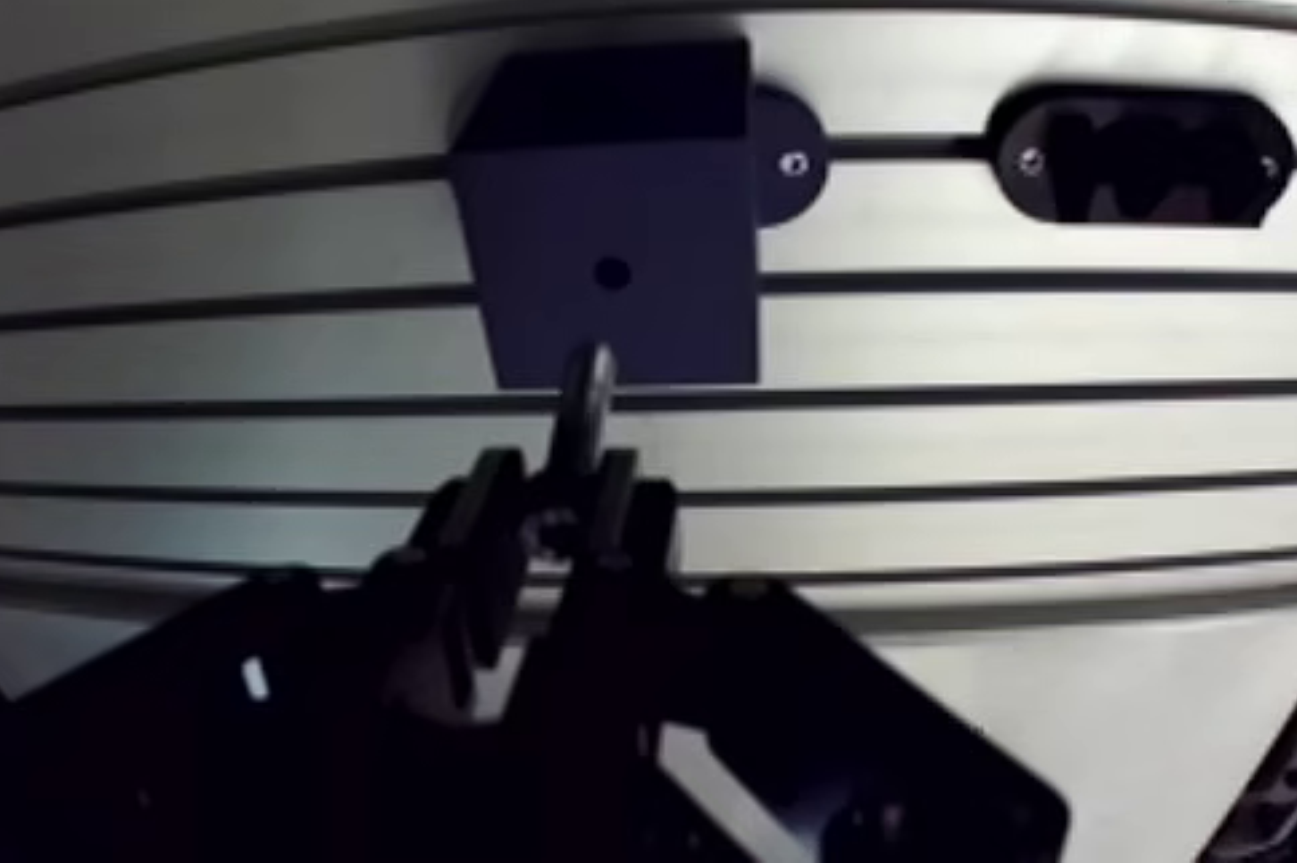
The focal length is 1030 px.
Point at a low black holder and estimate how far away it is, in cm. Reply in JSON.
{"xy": [1164, 156], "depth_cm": 28.1}
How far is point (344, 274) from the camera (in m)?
0.345
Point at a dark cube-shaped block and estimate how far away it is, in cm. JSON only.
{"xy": [601, 178], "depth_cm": 24.6}
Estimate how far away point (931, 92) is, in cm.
30.2
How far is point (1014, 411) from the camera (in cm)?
37.8
